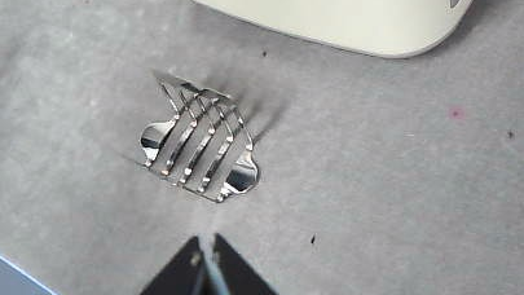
In the approach direction, what's the distance between the fingertips and the rack near (x=199, y=145), in m?
0.339 m.
lateral delta fingertips to the rack near (x=199, y=145)
In m, please.
Left by 0.006 m.
